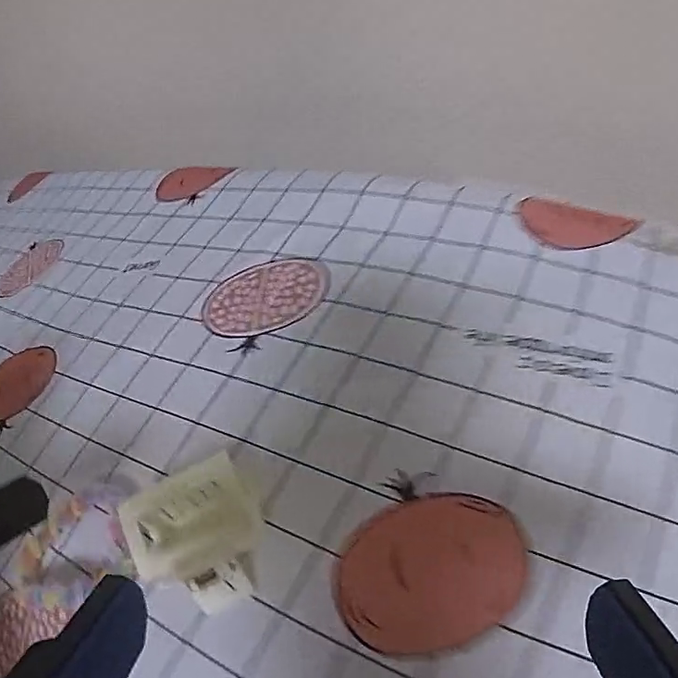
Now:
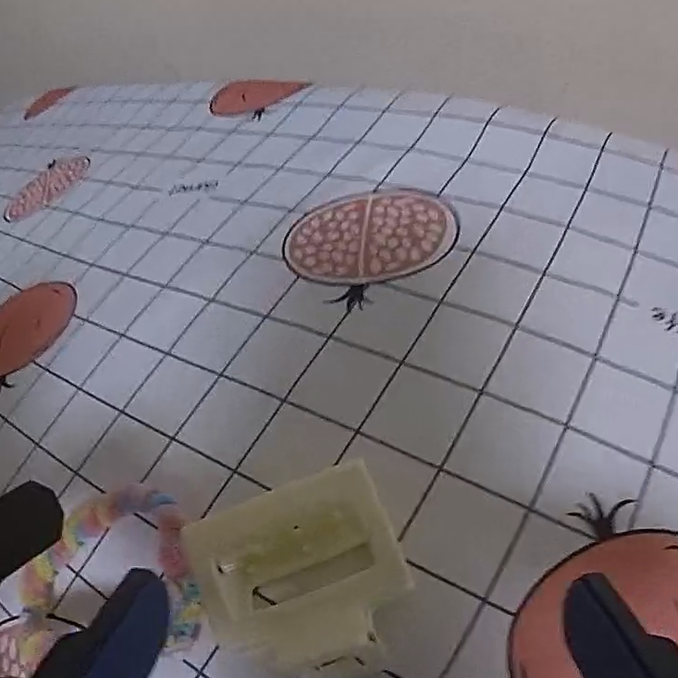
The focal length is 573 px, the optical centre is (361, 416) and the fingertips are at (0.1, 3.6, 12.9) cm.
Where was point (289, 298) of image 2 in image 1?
[204, 350]
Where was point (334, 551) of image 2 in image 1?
[212, 517]
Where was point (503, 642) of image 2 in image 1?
[332, 575]
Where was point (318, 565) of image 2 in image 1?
[203, 527]
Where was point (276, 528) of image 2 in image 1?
[176, 502]
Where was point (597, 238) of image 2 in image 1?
[433, 279]
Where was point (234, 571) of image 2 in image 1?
[147, 526]
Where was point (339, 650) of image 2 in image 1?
[219, 583]
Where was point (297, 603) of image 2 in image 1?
[190, 553]
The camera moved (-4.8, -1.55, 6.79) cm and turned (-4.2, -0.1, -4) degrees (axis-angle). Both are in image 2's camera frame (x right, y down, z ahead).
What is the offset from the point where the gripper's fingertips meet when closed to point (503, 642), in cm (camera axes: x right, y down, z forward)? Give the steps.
In image 1: (332, 575)
Lens distortion: noticeable, but triangulation still works here
With the camera's turn undone = (332, 575) rotated by (4.2, 0.1, 4) degrees = (324, 528)
Disparity in x = 324 - 503 = -179 px
Pixels from centre = 324 - 361 = -37 px
Depth = (focal length * move right - pixels from centre * move ahead) / disparity = (573 * (-4.8) - (-37) * 6.79) / (-179) = (-2750.4 - (-251.23)) / (-179) = -2499.17 / (-179) = 14.0 cm
Right of the camera ≈ 3.7 cm
Down from the camera ≈ 6.0 cm
Offset = (right, down, depth) - fingertips = (3.7, 6.0, 14.0) - (0.1, 3.6, 12.9) = (3.6, 2.4, 1.1) cm
Between the fingers? no
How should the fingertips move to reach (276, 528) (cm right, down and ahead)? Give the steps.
In image 1: (176, 502)
Lens distortion: too large to triangulate
Depth ≈ 12.7 cm
Right of the camera = (x - centre x) * depth / focal length = (276 - 361) * 12.7 / 573 = -1.9 cm
Down from the camera = (y - centre y) * depth / focal length = (528 - 416) * 12.7 / 573 = 2.5 cm
Offset = (right, down, depth) - fingertips = (-1.9, 2.5, 12.7) - (0.1, 3.6, 12.9) = (-2.0, -1.1, -0.2) cm
Between the fingers? maybe
